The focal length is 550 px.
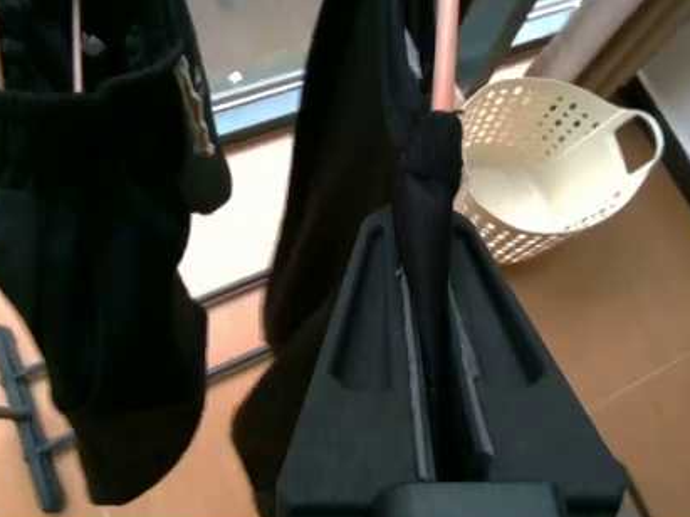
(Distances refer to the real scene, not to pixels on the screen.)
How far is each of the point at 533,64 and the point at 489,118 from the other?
0.840ft

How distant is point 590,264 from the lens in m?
1.397

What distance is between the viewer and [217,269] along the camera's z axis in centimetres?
130.4

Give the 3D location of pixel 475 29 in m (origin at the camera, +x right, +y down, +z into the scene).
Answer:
(0.345, -0.603, 1.393)

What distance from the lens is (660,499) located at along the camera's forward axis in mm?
1222

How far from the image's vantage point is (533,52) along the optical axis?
5.058 feet

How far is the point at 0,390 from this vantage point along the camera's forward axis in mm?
1177

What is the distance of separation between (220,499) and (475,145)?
102.9 centimetres

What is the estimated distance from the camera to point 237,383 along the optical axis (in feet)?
4.026

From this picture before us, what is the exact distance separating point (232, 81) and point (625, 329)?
1190 millimetres

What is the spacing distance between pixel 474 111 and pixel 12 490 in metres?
1.260

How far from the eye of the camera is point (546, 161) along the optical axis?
4.540 ft

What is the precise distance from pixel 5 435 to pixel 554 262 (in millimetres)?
1305

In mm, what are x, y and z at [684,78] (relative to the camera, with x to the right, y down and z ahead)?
(896, -478, 1366)

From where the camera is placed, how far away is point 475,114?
4.189ft

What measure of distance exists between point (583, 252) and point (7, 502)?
4.643 ft

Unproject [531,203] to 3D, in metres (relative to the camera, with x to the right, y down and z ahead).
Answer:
(0.500, -0.147, 1.426)

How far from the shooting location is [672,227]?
1.456 m
